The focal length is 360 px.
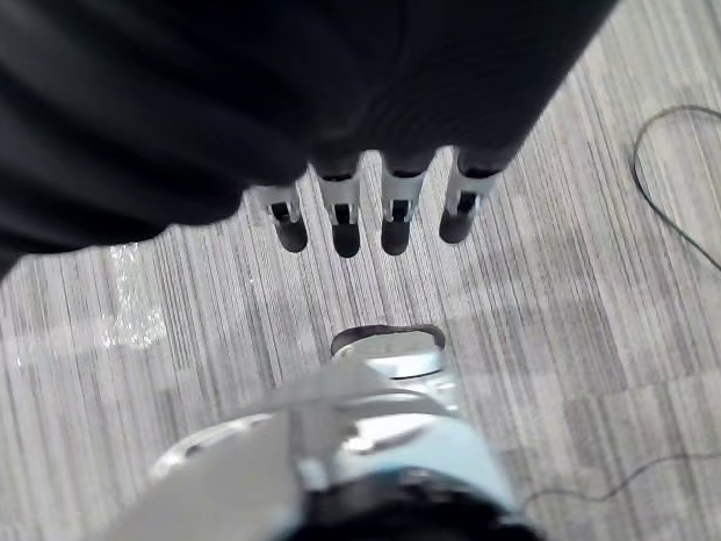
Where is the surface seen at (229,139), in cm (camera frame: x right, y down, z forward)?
(-2.2, -2.2, 6.1)

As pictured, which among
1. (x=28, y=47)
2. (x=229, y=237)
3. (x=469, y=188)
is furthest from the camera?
(x=229, y=237)

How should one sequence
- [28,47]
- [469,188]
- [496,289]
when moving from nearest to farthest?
[28,47] → [469,188] → [496,289]

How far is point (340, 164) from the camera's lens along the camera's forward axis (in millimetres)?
112

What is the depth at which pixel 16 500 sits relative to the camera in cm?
62.9

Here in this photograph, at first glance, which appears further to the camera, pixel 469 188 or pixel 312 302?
pixel 312 302

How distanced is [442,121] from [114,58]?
63 mm

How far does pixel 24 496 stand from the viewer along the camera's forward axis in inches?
24.76

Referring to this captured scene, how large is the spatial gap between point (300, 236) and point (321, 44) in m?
0.147

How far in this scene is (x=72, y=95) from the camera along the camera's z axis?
0.068 metres

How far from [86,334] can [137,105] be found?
2.453 ft

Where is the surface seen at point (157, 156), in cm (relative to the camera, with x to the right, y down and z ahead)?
(-4.2, -2.3, 7.4)

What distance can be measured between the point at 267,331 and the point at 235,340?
61 millimetres

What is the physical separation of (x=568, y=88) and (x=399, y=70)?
25.15 inches

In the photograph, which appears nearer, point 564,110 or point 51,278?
point 564,110

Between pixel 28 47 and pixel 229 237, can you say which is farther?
pixel 229 237

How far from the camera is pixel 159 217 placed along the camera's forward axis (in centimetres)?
7.9

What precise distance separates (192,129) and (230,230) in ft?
2.020

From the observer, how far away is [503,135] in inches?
3.34

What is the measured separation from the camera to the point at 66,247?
0.327ft

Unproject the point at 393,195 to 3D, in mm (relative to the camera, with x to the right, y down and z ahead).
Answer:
(14, -32, 162)

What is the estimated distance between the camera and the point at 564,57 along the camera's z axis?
68mm

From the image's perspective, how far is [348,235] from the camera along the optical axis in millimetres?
187
